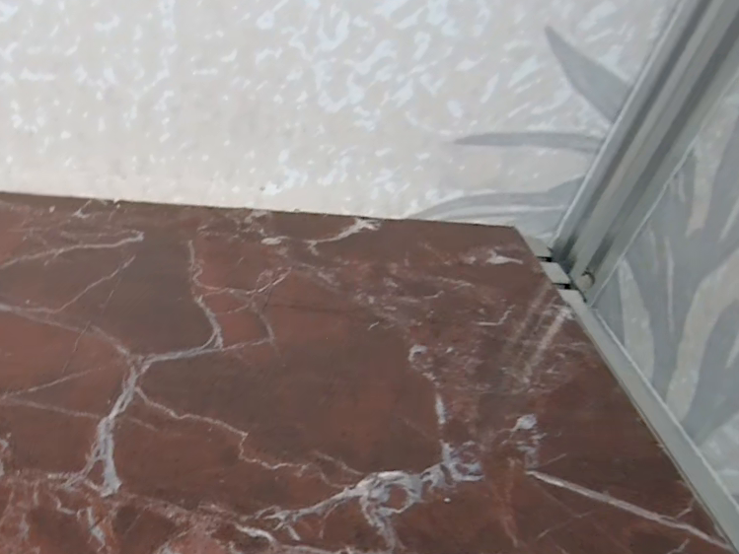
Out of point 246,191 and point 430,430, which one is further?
point 246,191

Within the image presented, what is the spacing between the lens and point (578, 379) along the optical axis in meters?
0.411

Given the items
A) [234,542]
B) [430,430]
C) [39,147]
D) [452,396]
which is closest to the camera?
[234,542]

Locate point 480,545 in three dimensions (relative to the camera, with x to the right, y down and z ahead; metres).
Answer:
(0.046, 0.107, 0.298)

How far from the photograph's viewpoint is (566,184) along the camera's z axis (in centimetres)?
55.3

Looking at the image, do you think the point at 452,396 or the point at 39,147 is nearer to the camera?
the point at 452,396

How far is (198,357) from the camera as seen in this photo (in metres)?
0.339

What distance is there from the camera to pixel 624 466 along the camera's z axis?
0.364 m

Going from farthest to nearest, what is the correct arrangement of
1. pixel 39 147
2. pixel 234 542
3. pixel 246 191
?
pixel 246 191
pixel 39 147
pixel 234 542

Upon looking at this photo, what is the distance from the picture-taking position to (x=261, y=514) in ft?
0.903

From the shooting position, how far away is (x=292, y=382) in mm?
345

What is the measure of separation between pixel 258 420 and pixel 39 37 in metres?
0.262

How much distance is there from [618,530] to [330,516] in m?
0.129

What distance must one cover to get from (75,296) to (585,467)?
272 mm

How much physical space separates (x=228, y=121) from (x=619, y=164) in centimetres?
26.2

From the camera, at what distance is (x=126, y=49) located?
1.360ft

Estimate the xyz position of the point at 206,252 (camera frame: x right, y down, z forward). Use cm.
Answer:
(-10.1, -1.5, 41.3)

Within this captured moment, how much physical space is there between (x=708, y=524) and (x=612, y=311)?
21.9 cm

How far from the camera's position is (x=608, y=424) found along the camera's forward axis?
1.268 ft

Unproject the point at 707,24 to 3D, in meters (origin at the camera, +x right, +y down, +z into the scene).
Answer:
(0.180, -0.128, 0.492)

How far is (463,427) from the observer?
35.4cm

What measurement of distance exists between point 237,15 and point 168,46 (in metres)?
0.045

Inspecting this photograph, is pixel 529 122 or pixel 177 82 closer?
pixel 177 82
